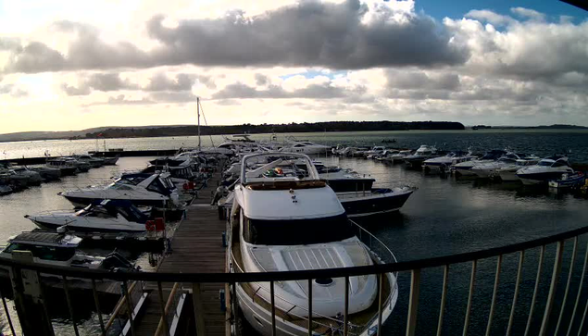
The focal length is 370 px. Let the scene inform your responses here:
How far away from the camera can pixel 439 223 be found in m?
24.0

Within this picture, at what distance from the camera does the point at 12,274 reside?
273 centimetres

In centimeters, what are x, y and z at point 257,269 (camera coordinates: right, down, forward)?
(-84, 236, 859)

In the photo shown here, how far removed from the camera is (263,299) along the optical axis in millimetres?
8070

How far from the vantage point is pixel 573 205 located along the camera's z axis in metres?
28.2

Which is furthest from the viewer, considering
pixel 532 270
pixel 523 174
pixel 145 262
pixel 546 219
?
pixel 523 174

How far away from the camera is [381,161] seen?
214 feet

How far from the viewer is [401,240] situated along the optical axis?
2081cm

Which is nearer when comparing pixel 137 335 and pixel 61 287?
pixel 137 335

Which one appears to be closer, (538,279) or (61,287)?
(538,279)

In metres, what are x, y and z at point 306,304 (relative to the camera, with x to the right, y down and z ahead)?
(0.24, 2.73, 7.45)

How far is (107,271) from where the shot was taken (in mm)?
2184

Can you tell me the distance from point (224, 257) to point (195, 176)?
24.4 metres

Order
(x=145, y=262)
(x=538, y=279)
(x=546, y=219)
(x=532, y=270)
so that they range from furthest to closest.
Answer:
(x=546, y=219), (x=145, y=262), (x=532, y=270), (x=538, y=279)

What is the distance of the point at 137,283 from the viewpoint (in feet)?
36.0

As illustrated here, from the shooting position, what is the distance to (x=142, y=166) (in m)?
65.4

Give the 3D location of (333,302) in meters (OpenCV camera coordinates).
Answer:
(0.78, 2.64, 7.30)

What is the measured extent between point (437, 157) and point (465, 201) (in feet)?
76.2

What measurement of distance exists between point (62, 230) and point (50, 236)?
120 inches

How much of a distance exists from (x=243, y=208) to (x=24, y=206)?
1233 inches

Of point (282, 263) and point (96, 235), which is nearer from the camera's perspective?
point (282, 263)

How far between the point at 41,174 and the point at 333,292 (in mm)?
53338

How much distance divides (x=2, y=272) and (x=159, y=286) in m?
16.2
